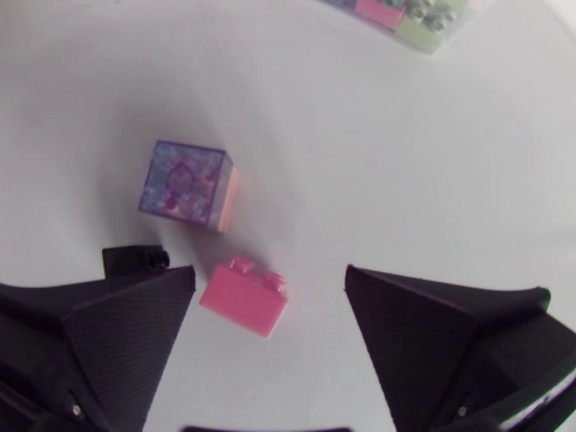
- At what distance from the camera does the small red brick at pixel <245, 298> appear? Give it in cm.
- 10 cm
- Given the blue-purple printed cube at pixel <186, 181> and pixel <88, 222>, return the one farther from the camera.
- Pixel <88, 222>
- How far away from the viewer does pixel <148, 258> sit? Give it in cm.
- 11 cm
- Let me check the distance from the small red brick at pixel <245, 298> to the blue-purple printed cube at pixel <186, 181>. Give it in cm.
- 5 cm
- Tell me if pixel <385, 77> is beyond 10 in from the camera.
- No
